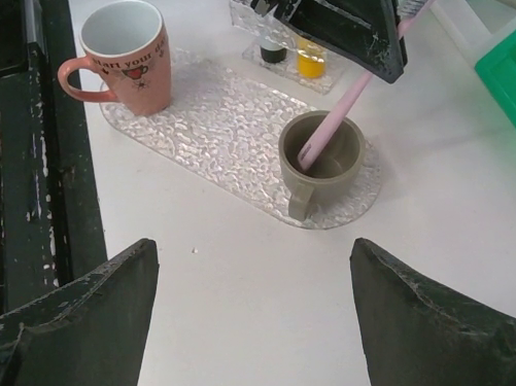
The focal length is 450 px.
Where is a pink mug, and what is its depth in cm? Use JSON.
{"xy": [123, 35], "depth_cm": 38.5}
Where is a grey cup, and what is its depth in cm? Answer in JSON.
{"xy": [317, 187], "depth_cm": 33.0}
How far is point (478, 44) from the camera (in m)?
0.41
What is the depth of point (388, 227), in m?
0.37
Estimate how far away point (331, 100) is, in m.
0.43
